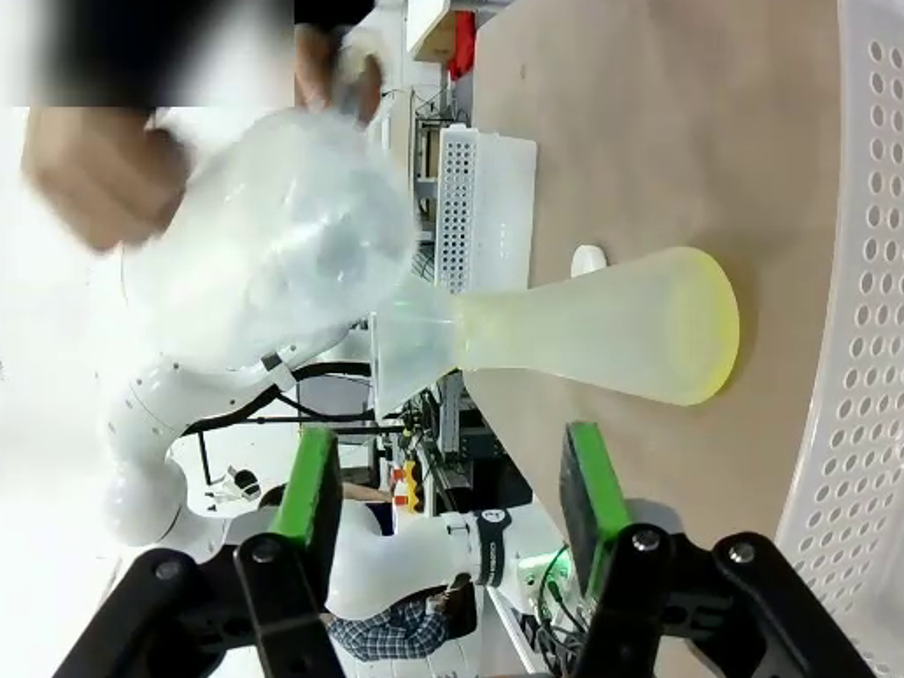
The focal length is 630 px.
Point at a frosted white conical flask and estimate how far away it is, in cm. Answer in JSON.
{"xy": [645, 326], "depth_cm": 35.2}
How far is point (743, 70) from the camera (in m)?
0.343
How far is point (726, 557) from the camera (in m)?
0.094
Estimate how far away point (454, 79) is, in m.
4.622
